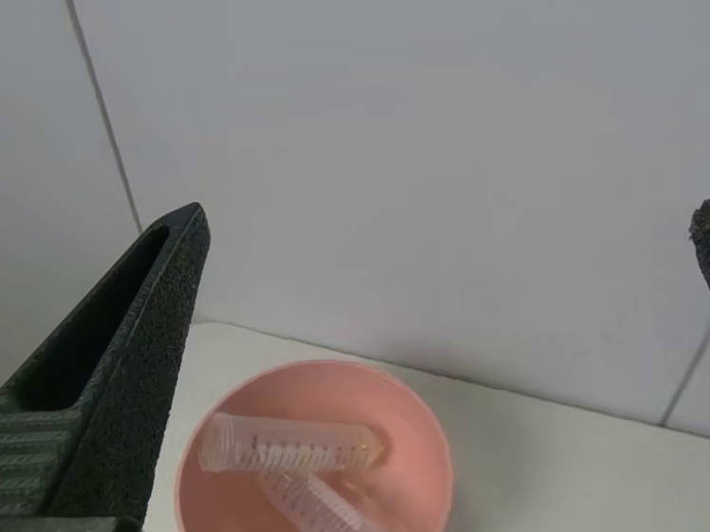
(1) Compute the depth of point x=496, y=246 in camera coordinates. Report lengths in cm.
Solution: About 38.5 centimetres.
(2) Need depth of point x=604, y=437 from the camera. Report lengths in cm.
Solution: About 43.7 centimetres.
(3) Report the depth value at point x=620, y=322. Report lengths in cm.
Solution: About 39.6 centimetres.
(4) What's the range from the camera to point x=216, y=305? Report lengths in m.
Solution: About 0.517 metres.
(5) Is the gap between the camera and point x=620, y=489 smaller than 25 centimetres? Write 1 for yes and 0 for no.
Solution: 0
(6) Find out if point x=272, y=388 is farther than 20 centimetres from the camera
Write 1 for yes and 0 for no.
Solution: 1
